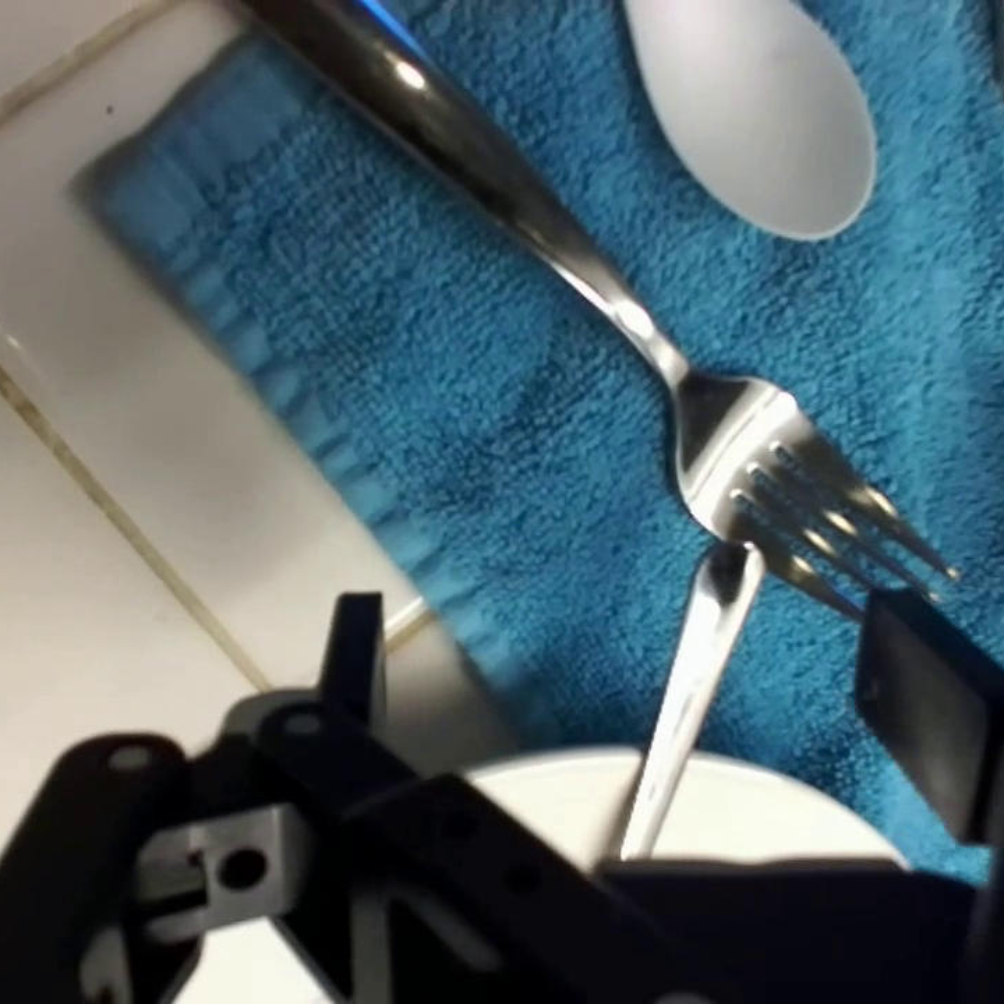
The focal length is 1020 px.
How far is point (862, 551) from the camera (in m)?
0.209
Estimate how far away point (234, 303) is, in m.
0.170
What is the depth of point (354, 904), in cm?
10.0
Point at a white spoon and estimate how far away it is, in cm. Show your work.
Location: (749, 81)
Opposite edges: (673, 145), (843, 60)
Size in the image = √((843 − 673)² + (145 − 60)²) = 190 px
Physical size ≈ 3.5 cm
Distance = focal length × physical size ÷ size in the image = 1020 × 3.5 ÷ 190 = 18.8 cm
